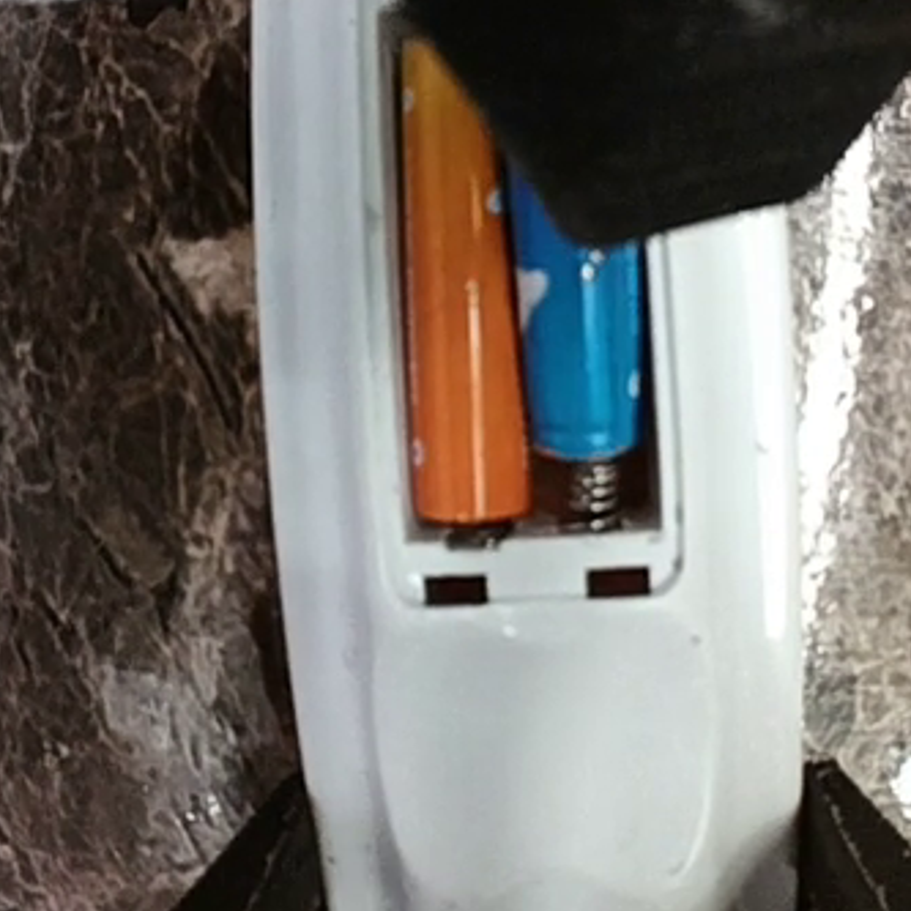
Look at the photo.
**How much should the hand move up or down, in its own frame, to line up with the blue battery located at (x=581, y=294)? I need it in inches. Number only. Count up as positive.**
2.3

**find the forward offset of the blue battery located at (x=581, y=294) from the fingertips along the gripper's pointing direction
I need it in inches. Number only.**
0.3

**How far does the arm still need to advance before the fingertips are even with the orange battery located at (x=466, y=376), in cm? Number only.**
0.6

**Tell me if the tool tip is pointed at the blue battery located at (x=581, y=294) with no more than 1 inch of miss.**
No.

